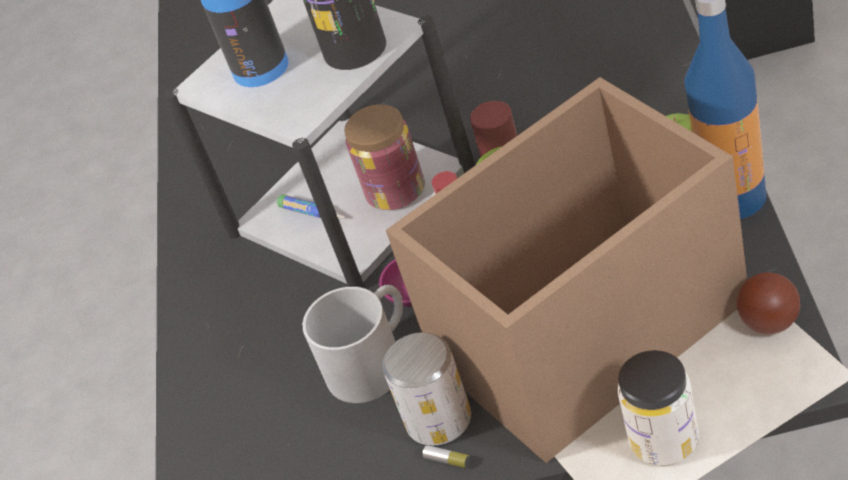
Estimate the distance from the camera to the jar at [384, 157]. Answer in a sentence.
I'd say 179 cm.
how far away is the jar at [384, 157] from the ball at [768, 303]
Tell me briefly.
Roughly 50 cm in a straight line.
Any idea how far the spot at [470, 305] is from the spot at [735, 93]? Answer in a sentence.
That's roughly 40 cm.
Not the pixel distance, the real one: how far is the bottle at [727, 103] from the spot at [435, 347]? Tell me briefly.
About 41 cm apart.
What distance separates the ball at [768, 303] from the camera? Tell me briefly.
156 cm, roughly.
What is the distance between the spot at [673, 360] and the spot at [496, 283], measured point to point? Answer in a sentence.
It comes to 27 cm.
